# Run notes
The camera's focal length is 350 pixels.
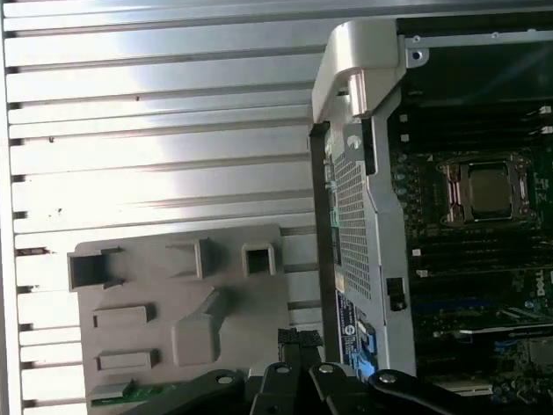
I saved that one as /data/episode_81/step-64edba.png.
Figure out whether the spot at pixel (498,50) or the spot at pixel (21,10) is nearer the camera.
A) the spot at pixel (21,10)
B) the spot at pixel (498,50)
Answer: B)
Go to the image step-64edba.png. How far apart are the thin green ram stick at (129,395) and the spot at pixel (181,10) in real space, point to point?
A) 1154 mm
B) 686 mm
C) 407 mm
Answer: C)
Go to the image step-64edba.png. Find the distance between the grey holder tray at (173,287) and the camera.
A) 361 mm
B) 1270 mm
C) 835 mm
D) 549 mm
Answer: A)
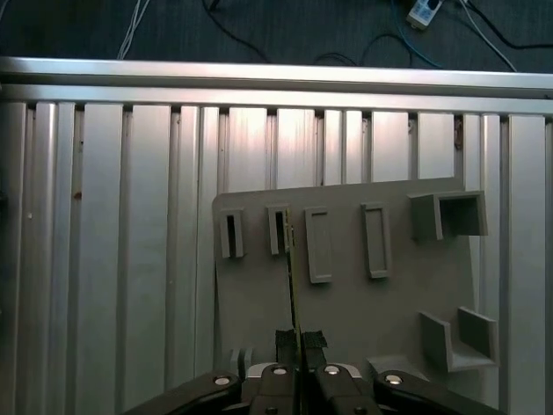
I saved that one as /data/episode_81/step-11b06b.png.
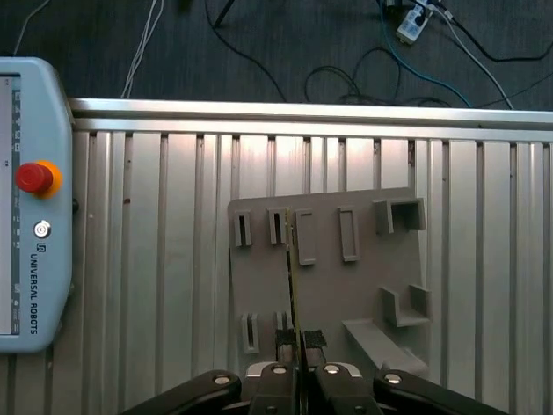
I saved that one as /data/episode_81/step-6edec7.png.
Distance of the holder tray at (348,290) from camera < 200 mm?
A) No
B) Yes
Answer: A)
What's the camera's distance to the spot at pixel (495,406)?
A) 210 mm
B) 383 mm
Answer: B)
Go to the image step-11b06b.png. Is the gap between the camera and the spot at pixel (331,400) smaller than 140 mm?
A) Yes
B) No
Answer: A)
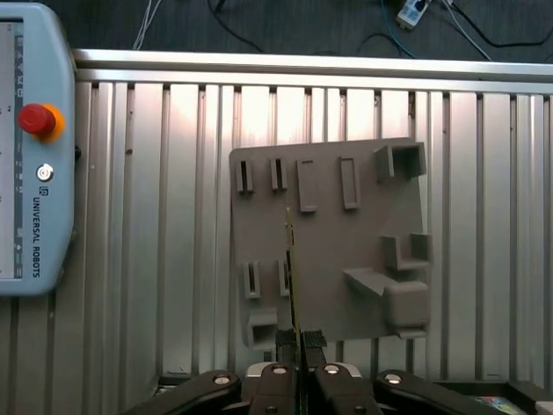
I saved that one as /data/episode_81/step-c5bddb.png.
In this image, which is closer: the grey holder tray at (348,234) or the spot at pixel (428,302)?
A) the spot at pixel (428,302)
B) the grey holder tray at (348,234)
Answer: A)
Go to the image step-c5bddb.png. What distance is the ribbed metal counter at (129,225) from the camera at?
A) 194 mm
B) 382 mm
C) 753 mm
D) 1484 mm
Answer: B)
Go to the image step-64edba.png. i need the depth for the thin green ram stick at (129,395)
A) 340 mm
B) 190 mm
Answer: A)
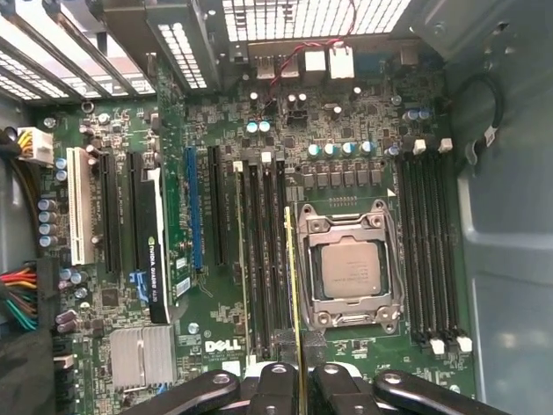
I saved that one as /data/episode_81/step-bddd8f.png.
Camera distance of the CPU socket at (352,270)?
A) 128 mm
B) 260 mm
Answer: B)
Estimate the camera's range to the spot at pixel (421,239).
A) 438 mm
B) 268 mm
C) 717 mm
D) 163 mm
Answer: B)
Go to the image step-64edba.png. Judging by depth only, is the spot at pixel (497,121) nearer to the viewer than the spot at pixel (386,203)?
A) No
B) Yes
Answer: A)
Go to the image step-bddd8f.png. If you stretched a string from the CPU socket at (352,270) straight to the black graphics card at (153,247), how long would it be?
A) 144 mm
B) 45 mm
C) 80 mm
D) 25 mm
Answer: A)
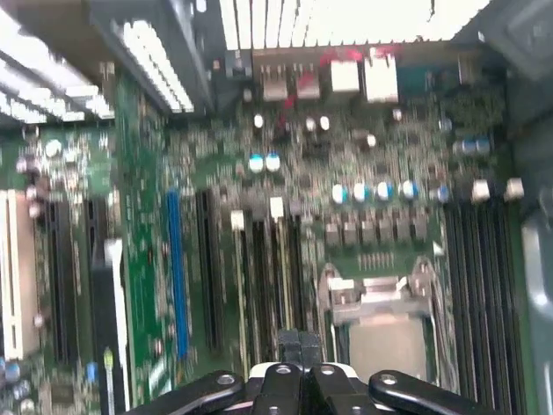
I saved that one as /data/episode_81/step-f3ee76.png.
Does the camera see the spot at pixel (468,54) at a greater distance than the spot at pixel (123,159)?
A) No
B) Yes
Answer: B)
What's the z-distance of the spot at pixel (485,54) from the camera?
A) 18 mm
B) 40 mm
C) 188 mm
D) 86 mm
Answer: C)
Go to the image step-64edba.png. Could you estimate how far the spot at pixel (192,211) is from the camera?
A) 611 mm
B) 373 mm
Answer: B)
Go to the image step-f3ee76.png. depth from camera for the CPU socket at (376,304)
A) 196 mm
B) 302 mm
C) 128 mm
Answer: A)
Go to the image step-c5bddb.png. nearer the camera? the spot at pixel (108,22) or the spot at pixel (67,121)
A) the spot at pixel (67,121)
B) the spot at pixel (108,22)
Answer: A)
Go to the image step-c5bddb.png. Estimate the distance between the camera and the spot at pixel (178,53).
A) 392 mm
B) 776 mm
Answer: A)
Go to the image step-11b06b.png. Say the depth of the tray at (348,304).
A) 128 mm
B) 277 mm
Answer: B)
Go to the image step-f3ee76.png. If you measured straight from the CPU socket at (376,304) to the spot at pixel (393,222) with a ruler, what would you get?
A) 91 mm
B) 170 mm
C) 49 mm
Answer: C)
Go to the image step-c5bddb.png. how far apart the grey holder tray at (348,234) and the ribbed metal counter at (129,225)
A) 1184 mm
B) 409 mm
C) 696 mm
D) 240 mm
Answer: D)
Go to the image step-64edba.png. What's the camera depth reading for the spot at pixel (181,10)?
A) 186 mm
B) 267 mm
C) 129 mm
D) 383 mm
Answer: D)
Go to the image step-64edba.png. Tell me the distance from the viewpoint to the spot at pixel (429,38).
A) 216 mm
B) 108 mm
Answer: A)
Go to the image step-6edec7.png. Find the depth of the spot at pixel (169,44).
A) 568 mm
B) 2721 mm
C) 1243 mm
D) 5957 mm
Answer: C)
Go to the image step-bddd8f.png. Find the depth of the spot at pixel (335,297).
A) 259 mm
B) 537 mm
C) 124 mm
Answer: A)
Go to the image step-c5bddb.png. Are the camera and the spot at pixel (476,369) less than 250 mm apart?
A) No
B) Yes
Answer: A)
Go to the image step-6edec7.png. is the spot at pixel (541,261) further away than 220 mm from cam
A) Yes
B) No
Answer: A)
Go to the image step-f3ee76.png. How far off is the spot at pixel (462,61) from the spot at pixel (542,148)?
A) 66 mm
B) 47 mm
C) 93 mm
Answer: A)
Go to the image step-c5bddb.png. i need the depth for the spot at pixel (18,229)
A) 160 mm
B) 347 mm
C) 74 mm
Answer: B)
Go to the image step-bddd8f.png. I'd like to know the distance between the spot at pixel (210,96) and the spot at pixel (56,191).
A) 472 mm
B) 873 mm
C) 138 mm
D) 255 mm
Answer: C)
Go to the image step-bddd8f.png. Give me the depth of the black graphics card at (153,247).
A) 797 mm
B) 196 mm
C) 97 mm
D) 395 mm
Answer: B)
